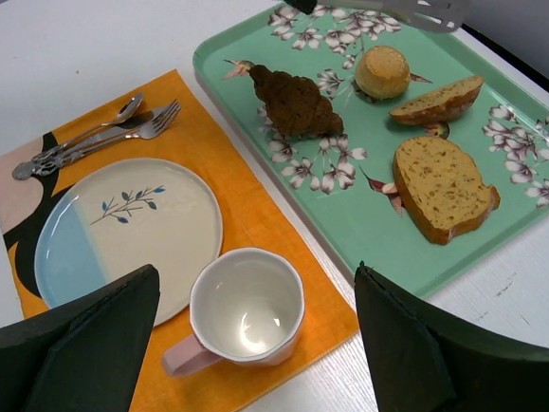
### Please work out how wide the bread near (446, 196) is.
About 12.0 centimeters.

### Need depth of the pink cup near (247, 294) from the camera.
About 33.5 centimeters.

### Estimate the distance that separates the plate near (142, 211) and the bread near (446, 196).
About 33.0 centimeters.

